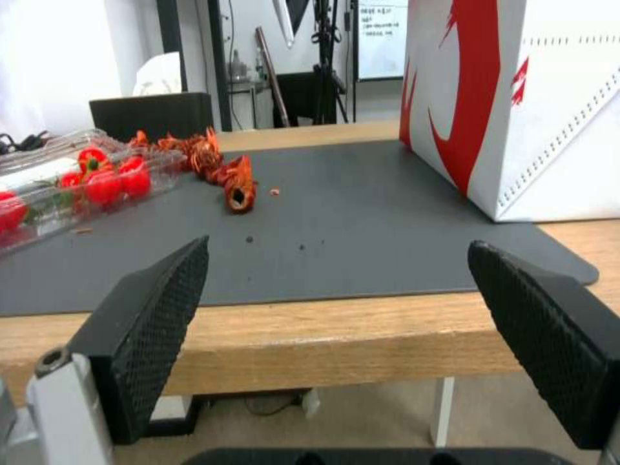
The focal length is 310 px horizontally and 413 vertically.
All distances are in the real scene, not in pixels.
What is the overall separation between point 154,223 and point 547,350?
0.992 feet

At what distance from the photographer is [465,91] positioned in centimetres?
26.1

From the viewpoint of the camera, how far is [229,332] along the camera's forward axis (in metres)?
0.16

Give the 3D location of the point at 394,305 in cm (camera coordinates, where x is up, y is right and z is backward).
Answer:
(-2.9, 4.4, -16.7)

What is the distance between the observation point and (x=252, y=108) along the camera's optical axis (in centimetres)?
190.5

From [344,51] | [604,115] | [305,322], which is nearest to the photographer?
[305,322]

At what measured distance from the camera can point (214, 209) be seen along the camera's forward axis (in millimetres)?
308

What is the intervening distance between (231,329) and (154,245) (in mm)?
131

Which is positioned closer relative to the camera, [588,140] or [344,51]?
[588,140]

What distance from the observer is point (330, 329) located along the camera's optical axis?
0.512 ft

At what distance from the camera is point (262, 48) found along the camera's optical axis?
8.334ft

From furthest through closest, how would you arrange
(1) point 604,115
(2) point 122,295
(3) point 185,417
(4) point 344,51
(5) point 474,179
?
(4) point 344,51 > (3) point 185,417 > (5) point 474,179 > (1) point 604,115 > (2) point 122,295

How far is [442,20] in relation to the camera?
0.970 feet

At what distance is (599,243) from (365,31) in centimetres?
247.2

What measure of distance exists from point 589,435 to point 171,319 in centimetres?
10.8

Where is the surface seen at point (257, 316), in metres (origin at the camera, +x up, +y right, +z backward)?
(-0.034, -0.029, -0.169)

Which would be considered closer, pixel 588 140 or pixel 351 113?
pixel 588 140

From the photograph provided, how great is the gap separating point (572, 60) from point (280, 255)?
212 millimetres

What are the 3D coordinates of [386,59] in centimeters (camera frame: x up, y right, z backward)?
(102.0, 59.1, -244.2)

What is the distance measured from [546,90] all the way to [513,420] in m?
1.09

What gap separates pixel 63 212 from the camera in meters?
0.29

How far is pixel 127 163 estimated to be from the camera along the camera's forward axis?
14.02 inches

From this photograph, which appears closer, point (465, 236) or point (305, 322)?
point (305, 322)
